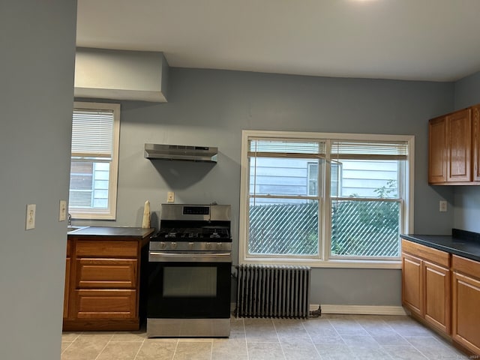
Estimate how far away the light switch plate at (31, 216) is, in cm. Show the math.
Opposite edges: (31, 204), (30, 229)
Physical size ≈ 11.8 cm
Size in pixels = √((31 − 30)² + (229 − 204)²) = 25 px
Focal length ≈ 310 px
Depth = focal length × physical size ÷ size in pixels = 310 × 11.8 ÷ 25 = 146.3 cm
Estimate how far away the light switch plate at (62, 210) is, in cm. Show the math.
Opposite edges: (63, 200), (62, 221)
Physical size ≈ 11.8 cm
Size in pixels = √((63 − 62)² + (221 − 200)²) = 21 px
Depth = focal length × physical size ÷ size in pixels = 310 × 11.8 ÷ 21 = 174.2 cm
